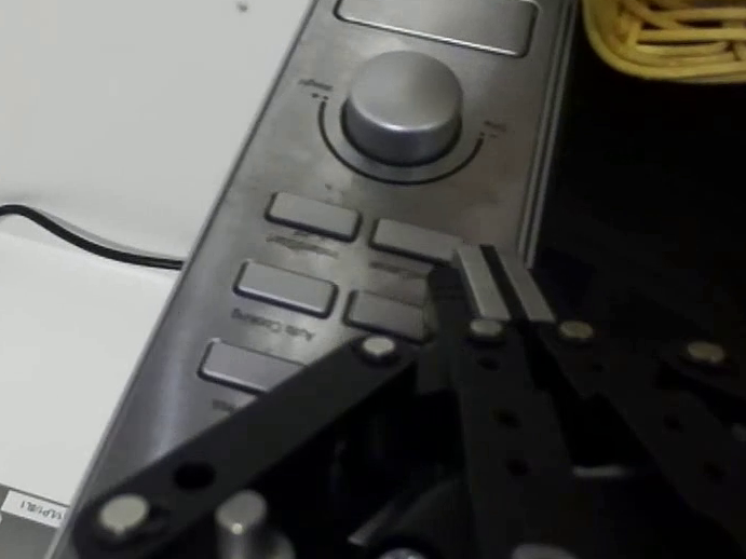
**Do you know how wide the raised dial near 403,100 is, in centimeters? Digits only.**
3.1

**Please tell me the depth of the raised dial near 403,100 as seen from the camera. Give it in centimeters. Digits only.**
19.5

